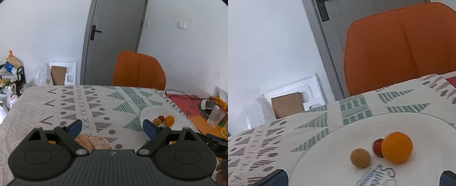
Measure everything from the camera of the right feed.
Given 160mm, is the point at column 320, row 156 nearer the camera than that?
No
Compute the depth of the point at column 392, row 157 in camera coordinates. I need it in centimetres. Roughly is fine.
28
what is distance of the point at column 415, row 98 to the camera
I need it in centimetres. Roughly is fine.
44
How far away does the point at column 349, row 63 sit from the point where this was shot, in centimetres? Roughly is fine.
73
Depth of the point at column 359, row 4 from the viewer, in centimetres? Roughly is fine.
161
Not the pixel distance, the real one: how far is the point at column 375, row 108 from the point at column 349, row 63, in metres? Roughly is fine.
0.31
